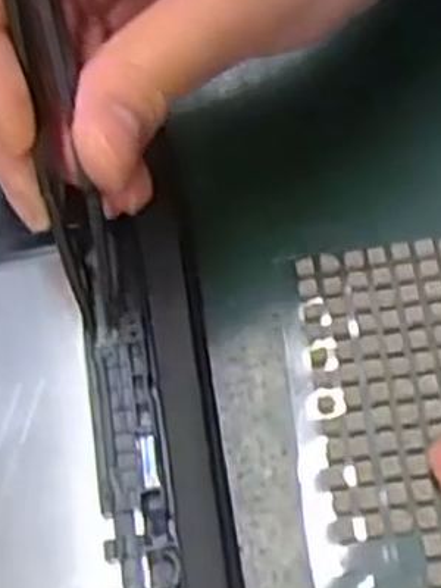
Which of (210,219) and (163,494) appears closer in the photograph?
(163,494)

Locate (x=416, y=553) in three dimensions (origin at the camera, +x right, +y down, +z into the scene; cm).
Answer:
(4.1, 5.4, 20.9)

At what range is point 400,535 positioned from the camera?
0.691 feet

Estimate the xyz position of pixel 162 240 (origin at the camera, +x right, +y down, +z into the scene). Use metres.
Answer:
(-0.014, -0.013, 0.246)

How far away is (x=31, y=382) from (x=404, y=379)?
0.083 meters

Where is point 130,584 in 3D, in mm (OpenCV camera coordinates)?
(-17, 54, 190)

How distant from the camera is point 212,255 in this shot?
25.0cm

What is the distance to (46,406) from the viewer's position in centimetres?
21.2

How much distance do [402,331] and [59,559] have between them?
92mm

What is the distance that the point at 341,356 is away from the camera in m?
0.233

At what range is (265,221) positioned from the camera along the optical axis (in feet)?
0.832

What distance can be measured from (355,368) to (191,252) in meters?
0.051

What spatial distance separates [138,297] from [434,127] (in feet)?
0.315

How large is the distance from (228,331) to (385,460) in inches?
1.95

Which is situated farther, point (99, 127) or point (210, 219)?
point (210, 219)

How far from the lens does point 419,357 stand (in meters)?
0.229

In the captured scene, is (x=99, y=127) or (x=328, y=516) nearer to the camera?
(x=99, y=127)

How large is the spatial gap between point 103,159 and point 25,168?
0.064 ft

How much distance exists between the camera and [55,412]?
0.211 meters

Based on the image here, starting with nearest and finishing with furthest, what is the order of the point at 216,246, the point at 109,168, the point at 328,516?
the point at 109,168, the point at 328,516, the point at 216,246

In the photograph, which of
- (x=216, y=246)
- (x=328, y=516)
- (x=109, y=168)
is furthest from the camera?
(x=216, y=246)

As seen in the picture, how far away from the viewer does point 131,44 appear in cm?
19.8

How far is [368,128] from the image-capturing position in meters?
0.262
